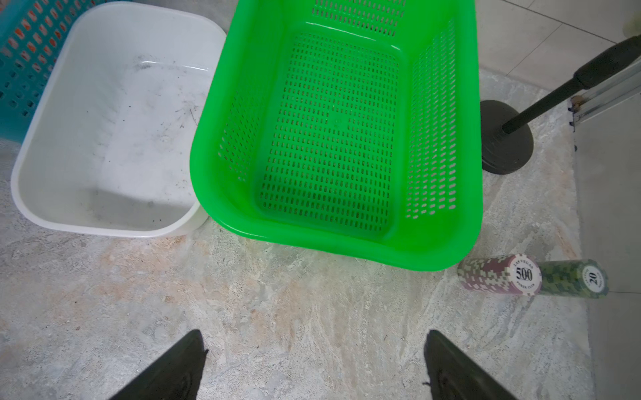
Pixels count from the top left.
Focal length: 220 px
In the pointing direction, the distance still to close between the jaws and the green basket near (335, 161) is 23.9 centimetres.
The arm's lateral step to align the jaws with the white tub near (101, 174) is 25.2 centimetres left.
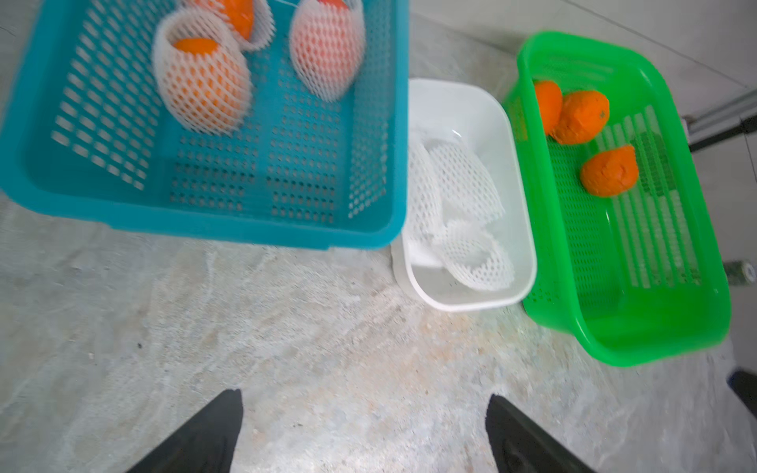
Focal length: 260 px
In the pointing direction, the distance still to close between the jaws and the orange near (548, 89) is 33.0 centimetres.
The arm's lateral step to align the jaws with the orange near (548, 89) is 23.5 centimetres right.
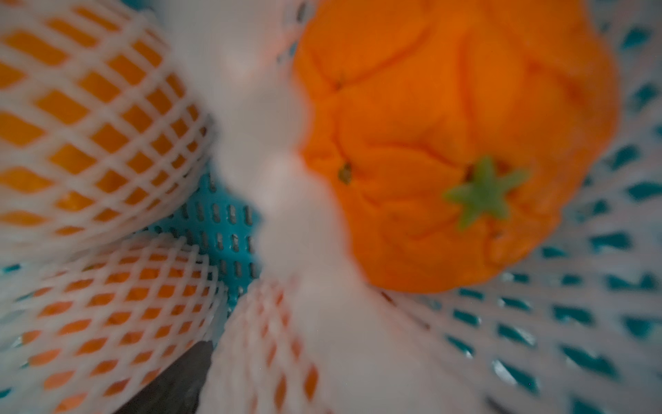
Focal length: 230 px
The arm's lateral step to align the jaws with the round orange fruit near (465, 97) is 3.1 centimetres right.
